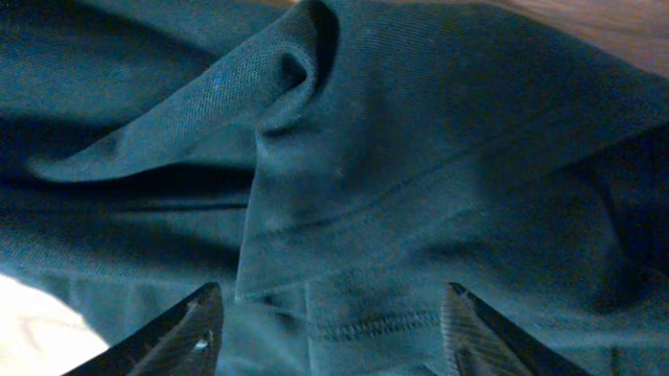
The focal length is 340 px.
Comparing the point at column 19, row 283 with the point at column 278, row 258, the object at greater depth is the point at column 19, row 283.
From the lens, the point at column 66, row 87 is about 160 mm away.
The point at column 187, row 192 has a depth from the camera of 171 mm.
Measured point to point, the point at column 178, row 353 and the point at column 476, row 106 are 125 mm apart.
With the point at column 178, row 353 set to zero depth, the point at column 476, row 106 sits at 63 mm.
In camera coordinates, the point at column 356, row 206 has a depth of 140 mm.
